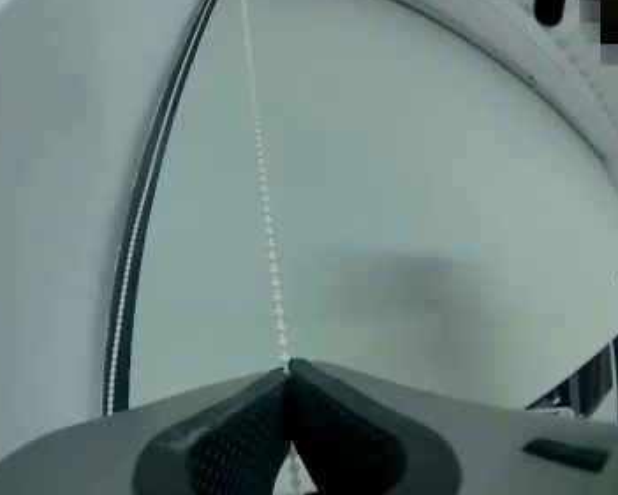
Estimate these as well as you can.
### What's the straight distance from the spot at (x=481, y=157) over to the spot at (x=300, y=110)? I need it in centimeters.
42.9 cm.

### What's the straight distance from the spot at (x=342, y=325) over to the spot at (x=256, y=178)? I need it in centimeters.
19.1 cm.

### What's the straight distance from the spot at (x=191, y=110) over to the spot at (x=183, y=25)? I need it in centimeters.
21.9 cm.

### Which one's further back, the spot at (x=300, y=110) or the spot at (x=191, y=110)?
The spot at (x=300, y=110).

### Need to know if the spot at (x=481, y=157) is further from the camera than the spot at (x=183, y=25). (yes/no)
Yes.

